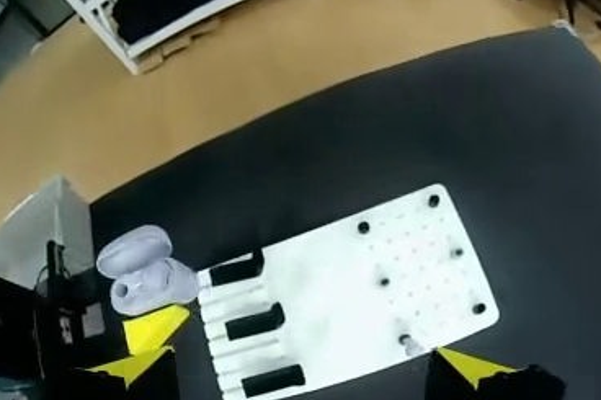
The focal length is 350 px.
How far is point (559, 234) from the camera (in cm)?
31.6
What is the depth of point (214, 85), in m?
1.493
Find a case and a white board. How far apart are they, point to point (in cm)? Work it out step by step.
Case: at (146, 270), depth ~ 17.7 cm
White board: at (374, 270), depth ~ 34.5 cm
Difference in the image plane ~ 15.6 cm
Depth difference = 34.5 - 17.7 = 16.8 cm
Distance = sqrt(difference in the image plane**2 + depth difference**2) = sqrt(15.6**2 + 16.8**2) = 22.9 cm
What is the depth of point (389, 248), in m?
0.348
